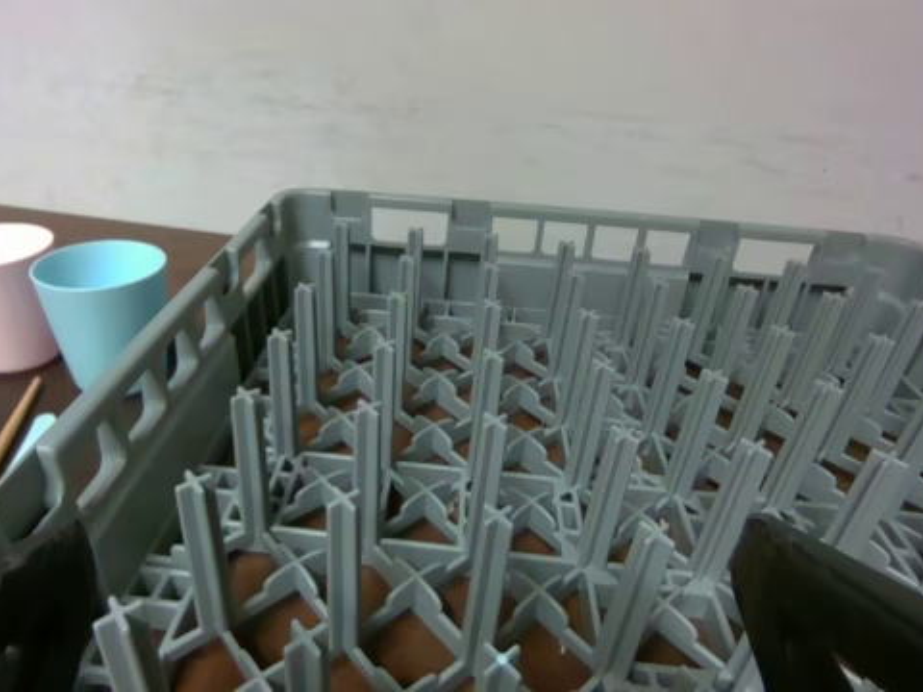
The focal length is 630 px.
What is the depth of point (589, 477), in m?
0.33
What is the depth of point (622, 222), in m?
0.46
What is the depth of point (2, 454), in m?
0.35
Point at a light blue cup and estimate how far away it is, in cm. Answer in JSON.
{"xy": [104, 295], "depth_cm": 35.5}
